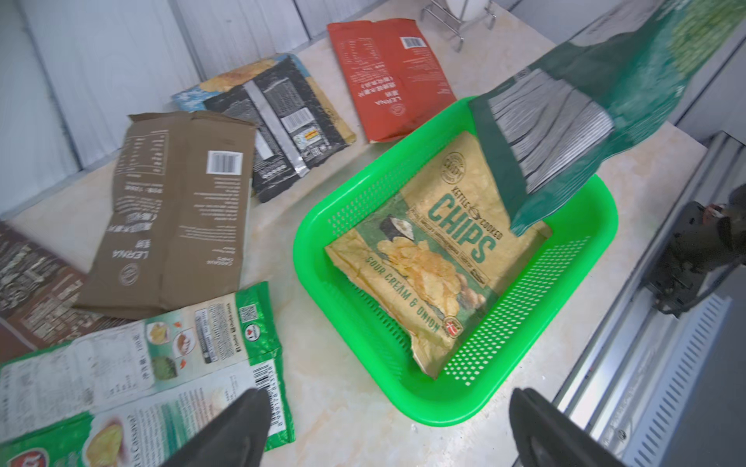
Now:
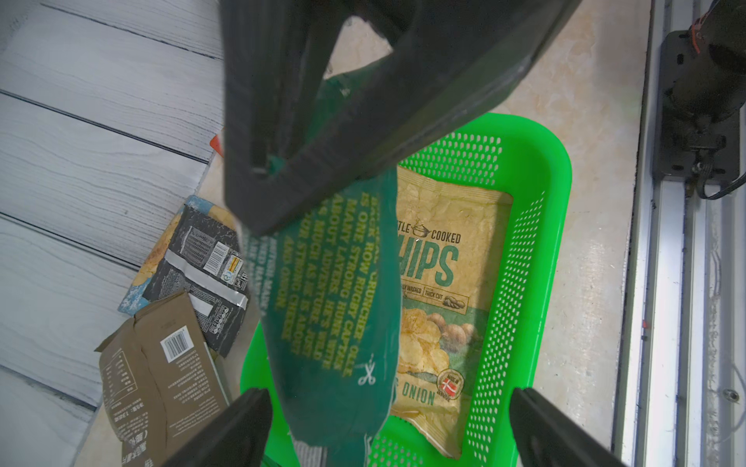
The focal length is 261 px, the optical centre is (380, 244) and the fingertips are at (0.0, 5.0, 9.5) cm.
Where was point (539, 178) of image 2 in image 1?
[589, 227]
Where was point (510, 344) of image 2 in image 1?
[510, 331]
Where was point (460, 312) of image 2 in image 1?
[480, 285]
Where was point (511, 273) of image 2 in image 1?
[530, 282]
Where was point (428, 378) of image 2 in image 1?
[438, 313]
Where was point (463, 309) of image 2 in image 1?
[483, 284]
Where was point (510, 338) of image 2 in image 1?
[512, 326]
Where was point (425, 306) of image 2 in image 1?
[457, 265]
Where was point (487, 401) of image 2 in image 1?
[475, 355]
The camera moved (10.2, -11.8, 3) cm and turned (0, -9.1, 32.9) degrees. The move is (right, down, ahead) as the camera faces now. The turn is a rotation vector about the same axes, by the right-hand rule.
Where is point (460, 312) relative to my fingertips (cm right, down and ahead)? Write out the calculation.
In image 1: (480, 285)
Lens distortion: small
With the camera's turn undone = (480, 285) rotated by (0, 9.1, -32.9) degrees = (536, 210)
Parallax in y = 210 - 312 = -102 px
Pixels from centre = 210 - 244 = -34 px
Depth = (focal length * move down - pixels from centre * move ahead) / parallax = (261 * (-11.8) - (-34) * 3) / (-102) = (-3079.8 - (-102)) / (-102) = -2977.8 / (-102) = 29.2 cm
Right of the camera ~ 9.0 cm
Down from the camera ~ 7.1 cm
From the fingertips = (right, down, depth) - fingertips = (9.0, 7.1, 29.2) - (0.0, 5.0, 9.5) = (9.0, 2.1, 19.7) cm
If I closed now, would that point be between the fingertips? no
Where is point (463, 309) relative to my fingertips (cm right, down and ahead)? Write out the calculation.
In image 1: (483, 284)
Lens distortion: small
With the camera's turn undone = (483, 284) rotated by (0, 9.1, -32.9) degrees = (538, 207)
Parallax in y = 207 - 309 = -102 px
Pixels from centre = 207 - 244 = -37 px
Depth = (focal length * move down - pixels from centre * move ahead) / parallax = (261 * (-11.8) - (-37) * 3) / (-102) = (-3079.8 - (-111)) / (-102) = -2968.8 / (-102) = 29.1 cm
Right of the camera ~ 9.3 cm
Down from the camera ~ 6.7 cm
From the fingertips = (right, down, depth) - fingertips = (9.3, 6.7, 29.1) - (0.0, 5.0, 9.5) = (9.3, 1.7, 19.6) cm
If I closed now, would that point be between the fingertips? no
